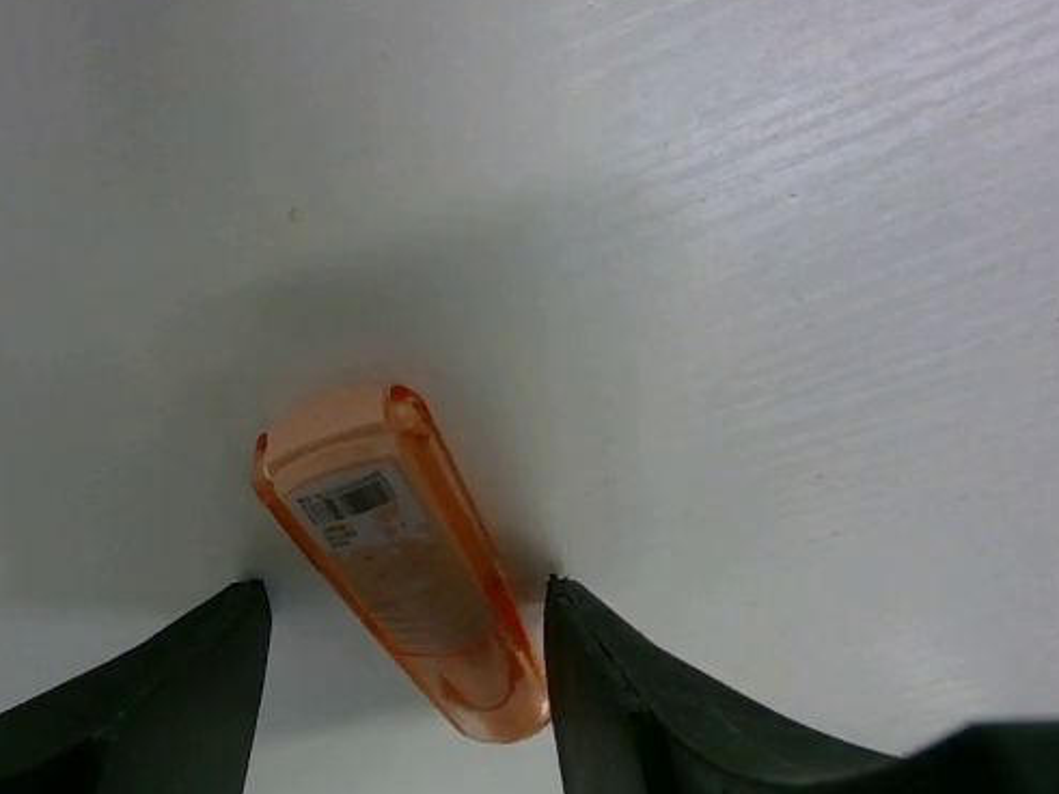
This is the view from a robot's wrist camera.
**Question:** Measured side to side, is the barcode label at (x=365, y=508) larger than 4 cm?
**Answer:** Nope

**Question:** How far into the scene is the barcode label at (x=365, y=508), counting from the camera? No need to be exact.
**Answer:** 0.12 m

